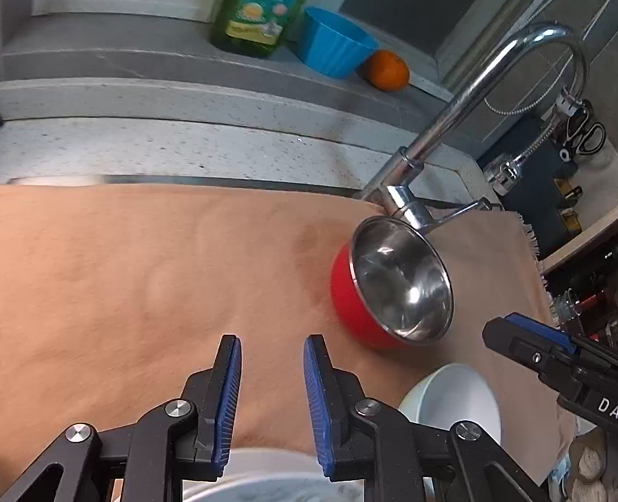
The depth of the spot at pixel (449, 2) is 17.8 in.
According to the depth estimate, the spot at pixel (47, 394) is 5.5 in from the camera.
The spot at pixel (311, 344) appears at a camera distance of 4.4 in.
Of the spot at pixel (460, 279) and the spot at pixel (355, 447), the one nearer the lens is the spot at pixel (355, 447).
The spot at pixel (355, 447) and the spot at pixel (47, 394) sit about 7.3 in from each other.
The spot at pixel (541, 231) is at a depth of 20.5 in.
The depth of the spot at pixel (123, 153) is 11.6 in.
